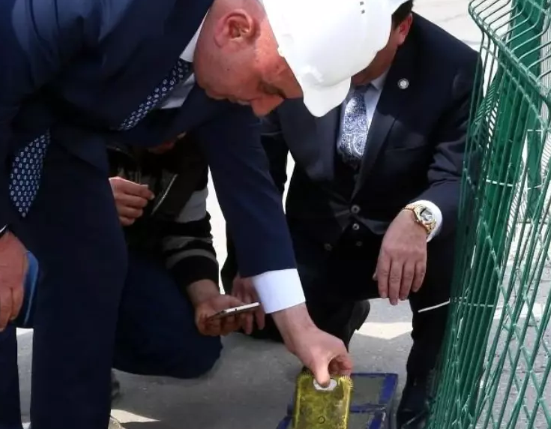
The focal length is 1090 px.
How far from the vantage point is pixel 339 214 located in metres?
2.73

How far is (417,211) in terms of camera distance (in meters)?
2.49

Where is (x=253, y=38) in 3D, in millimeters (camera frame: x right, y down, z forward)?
(-36, -289, 1788)

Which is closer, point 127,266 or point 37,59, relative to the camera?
point 37,59

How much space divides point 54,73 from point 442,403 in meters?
1.07

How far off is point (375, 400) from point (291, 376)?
41cm

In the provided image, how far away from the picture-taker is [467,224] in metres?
2.36

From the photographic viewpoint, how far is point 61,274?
218cm

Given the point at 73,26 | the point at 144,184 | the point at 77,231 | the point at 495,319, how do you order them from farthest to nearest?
the point at 495,319
the point at 144,184
the point at 77,231
the point at 73,26

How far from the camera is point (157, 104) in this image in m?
2.03

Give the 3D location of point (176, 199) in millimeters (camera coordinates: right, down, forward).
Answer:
(-242, -37, 2655)

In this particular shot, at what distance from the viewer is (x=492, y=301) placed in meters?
2.07

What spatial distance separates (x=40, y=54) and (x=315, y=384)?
1.00 meters

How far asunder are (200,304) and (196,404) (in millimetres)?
387

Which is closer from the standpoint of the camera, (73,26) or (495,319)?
(73,26)

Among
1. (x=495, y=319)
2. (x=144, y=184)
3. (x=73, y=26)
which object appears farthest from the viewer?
(x=495, y=319)

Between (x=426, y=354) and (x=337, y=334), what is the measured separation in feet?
1.01

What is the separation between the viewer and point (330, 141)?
2.69m

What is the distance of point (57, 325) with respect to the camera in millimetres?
2210

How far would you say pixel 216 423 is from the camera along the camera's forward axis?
2.78 m

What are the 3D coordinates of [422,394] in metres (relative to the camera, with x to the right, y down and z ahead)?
(0.37, 0.45, 2.76)

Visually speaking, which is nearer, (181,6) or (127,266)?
(181,6)

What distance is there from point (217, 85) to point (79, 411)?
0.78m
